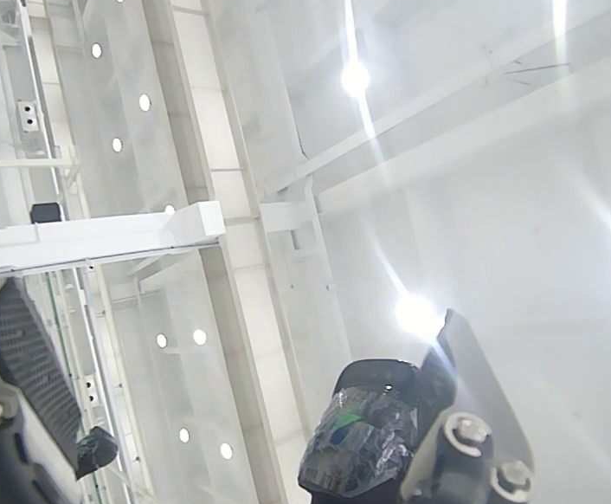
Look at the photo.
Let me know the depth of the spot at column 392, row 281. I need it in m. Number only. 4.71
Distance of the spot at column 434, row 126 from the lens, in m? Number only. 4.22
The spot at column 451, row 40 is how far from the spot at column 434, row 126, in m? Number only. 0.72
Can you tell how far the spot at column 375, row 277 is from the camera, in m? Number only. 4.81
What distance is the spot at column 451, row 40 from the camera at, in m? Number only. 3.96
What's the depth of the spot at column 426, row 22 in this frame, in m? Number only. 4.06
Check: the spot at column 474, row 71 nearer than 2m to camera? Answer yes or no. No.
